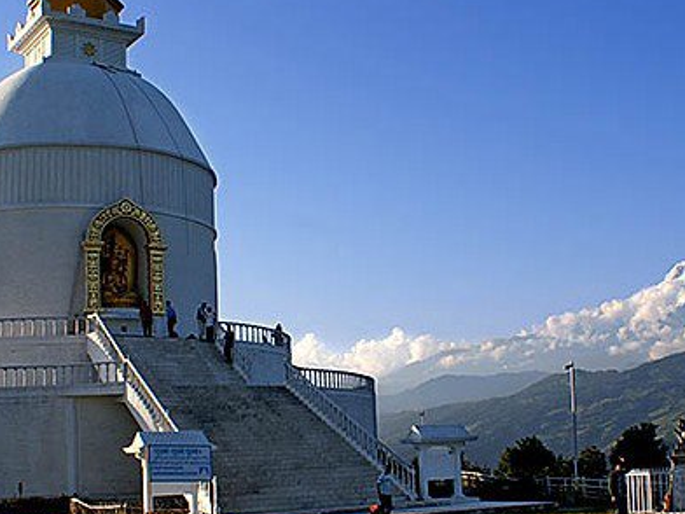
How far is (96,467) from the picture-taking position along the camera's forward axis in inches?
1060

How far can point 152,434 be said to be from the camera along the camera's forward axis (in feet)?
66.3

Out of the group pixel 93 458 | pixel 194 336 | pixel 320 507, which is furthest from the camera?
pixel 194 336

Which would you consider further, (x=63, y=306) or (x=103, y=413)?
(x=63, y=306)

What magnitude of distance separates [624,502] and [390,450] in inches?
327

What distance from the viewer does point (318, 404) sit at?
27104 mm

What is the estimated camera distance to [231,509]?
21565 mm

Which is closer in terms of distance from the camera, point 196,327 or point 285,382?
point 285,382

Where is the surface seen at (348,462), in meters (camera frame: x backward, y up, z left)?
(-24.23, -3.74, -0.11)

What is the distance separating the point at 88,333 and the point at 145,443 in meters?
11.0

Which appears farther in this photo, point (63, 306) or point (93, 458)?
point (63, 306)

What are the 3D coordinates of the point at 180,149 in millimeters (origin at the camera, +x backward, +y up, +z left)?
(-35354, 2874, 4325)

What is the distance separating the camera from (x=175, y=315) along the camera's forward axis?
32935 millimetres

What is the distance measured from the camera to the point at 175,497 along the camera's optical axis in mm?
23511

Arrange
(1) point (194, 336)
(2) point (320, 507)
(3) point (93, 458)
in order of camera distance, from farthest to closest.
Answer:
(1) point (194, 336), (3) point (93, 458), (2) point (320, 507)

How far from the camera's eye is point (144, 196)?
112 ft

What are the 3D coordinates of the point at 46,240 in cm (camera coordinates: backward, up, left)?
(-3294, 41, 738)

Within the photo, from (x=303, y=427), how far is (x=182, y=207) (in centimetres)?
1111

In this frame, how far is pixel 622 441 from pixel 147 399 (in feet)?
62.7

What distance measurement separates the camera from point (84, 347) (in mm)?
30275

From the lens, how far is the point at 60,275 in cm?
3280

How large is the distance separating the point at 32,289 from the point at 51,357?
3.00 meters

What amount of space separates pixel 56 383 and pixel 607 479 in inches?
440
